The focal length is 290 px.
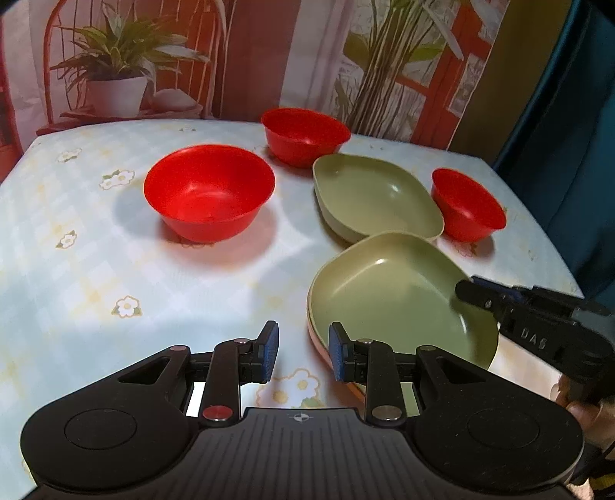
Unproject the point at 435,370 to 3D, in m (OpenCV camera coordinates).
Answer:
(0.039, 0.033, 0.074)

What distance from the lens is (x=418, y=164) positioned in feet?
1.408

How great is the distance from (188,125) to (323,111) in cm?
25.2

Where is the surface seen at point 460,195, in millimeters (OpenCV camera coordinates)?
(213, -84, 342)

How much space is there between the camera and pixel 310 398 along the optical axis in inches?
6.87

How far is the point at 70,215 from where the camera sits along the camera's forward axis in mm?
228

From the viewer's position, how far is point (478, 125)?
525 millimetres

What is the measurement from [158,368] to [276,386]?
0.370 feet

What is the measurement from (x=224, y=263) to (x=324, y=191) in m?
0.137

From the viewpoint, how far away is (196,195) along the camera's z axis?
270 mm

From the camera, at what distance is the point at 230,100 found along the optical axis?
460 mm

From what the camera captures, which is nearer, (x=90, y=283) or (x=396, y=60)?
(x=90, y=283)

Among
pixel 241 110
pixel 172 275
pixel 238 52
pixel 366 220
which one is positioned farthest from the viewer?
pixel 241 110

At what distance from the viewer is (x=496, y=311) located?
0.164 meters

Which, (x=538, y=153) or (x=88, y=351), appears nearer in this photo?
(x=88, y=351)

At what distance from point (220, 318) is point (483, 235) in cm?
29.5

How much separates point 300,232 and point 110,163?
260mm

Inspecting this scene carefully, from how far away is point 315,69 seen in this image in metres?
0.426

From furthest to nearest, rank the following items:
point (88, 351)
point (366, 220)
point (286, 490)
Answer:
point (366, 220), point (88, 351), point (286, 490)

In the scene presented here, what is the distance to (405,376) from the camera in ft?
0.293

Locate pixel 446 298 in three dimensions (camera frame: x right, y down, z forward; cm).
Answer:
(11.6, 3.3, 21.2)

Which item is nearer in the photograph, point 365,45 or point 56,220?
point 56,220

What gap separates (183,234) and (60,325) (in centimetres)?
13.1
